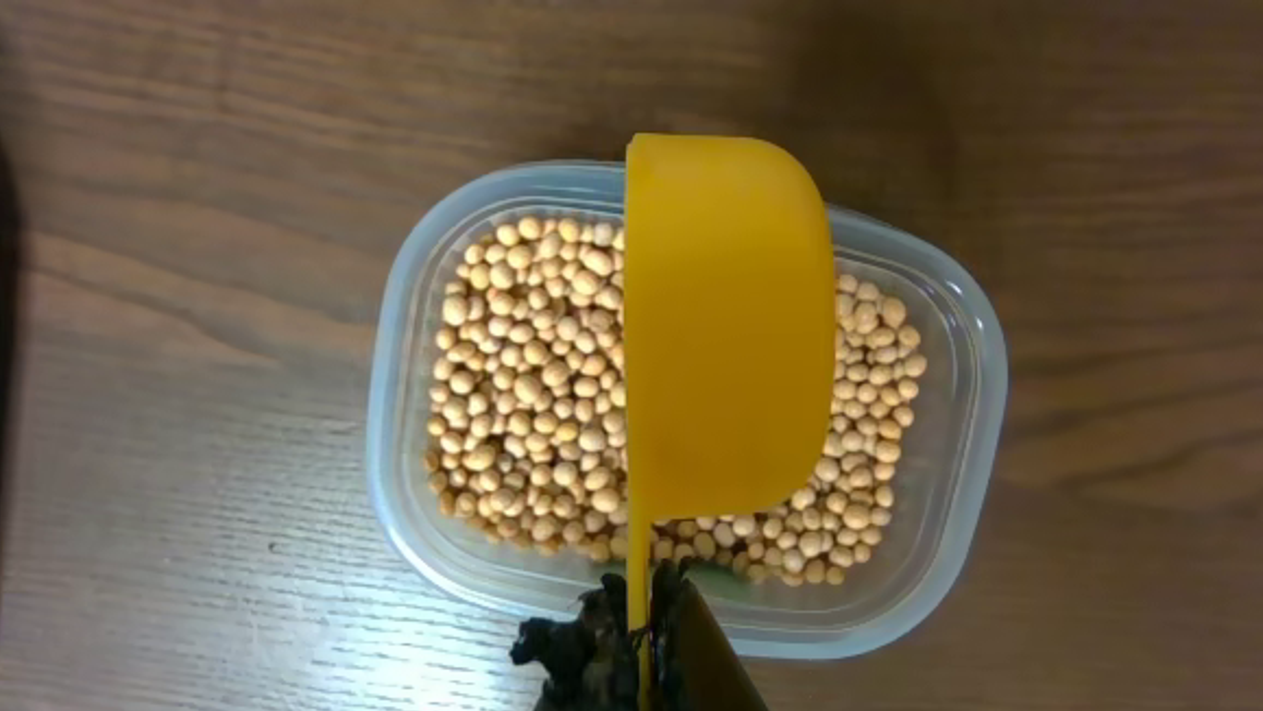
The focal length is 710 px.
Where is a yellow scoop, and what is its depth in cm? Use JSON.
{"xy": [727, 262], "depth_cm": 9.7}
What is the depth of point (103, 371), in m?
0.24
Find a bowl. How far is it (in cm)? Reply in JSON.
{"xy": [790, 622], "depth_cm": 19.5}
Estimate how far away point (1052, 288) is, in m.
0.25
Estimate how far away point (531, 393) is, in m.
0.20
